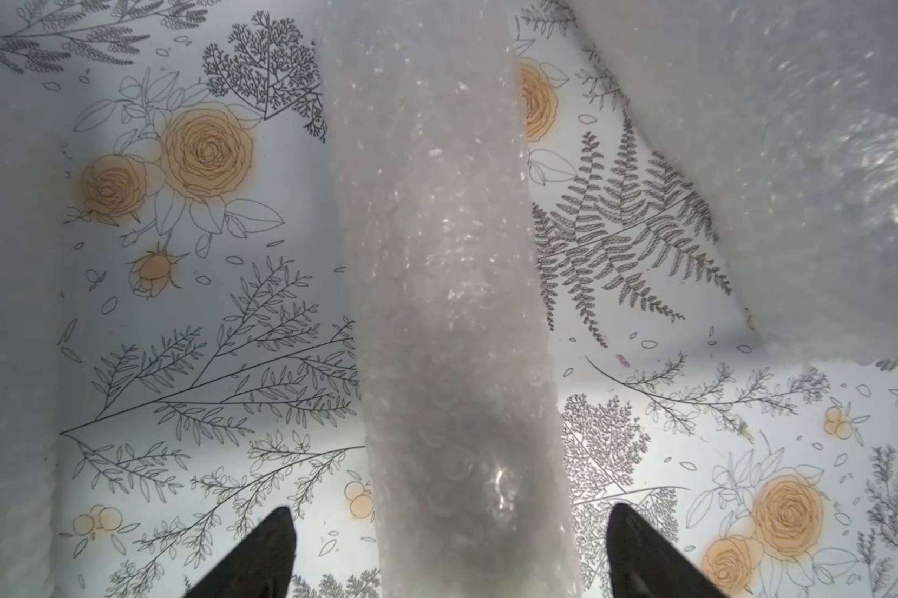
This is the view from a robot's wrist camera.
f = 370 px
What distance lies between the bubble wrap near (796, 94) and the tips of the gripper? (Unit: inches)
My estimate: 6.6 in.

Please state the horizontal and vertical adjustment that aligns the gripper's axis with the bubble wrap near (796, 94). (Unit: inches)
Shift 4.6 in right and 3.7 in up.

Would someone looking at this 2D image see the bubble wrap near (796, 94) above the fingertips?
Yes.

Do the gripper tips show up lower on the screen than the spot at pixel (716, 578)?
No.

